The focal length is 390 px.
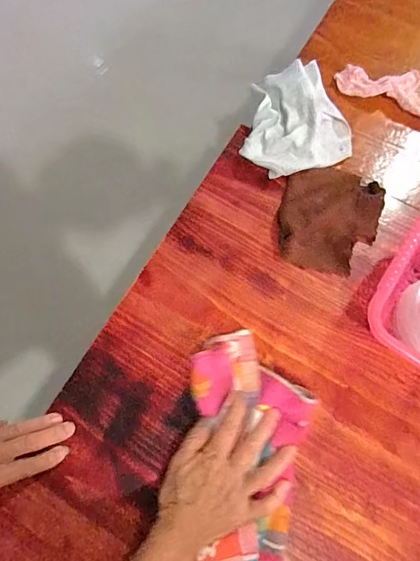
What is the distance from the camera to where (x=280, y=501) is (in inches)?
16.46

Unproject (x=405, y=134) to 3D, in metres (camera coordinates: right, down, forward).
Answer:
(0.294, -0.220, 0.579)

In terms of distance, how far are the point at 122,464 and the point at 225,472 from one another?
0.118m

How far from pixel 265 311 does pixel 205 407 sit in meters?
0.137

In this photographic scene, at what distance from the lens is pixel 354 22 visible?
641 millimetres

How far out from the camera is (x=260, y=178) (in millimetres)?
553

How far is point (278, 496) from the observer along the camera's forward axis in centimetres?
41.8

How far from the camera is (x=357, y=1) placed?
65.3cm

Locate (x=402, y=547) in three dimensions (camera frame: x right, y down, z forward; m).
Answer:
(0.204, 0.282, 0.415)

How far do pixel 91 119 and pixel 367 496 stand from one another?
1.466 meters

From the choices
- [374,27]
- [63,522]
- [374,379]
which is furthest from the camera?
[374,27]

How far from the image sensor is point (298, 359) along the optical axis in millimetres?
475

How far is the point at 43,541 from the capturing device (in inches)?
16.42

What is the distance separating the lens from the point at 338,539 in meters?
0.415

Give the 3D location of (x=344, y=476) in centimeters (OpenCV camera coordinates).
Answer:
(14.8, 21.6, 43.3)

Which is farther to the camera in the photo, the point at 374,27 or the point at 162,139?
the point at 162,139

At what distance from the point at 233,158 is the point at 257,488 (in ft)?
1.383

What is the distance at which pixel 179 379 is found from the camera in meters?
0.469

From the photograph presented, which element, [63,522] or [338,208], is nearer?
[63,522]

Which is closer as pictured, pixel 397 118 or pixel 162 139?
pixel 397 118

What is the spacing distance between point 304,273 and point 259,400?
0.567ft

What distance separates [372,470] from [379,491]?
0.022 meters

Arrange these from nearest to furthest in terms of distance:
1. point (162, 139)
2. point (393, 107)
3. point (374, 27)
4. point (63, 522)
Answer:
point (63, 522) → point (393, 107) → point (374, 27) → point (162, 139)
